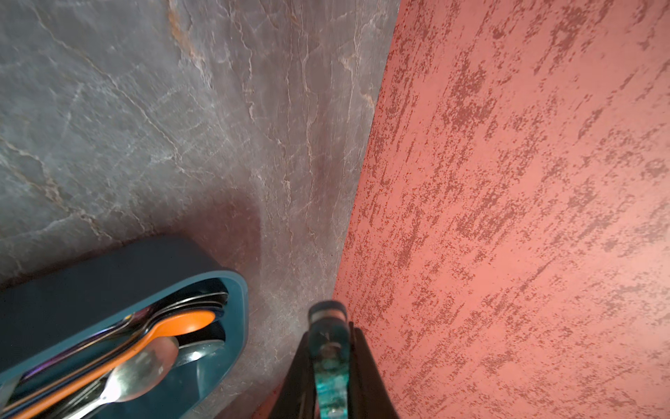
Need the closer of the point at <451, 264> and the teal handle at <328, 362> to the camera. teal handle at <328, 362>
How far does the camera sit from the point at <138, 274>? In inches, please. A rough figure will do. 6
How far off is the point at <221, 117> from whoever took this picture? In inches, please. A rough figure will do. 7
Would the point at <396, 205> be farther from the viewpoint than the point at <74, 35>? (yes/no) Yes.
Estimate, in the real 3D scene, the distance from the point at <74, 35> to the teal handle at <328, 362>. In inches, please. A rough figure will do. 7
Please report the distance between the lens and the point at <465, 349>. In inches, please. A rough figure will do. 16
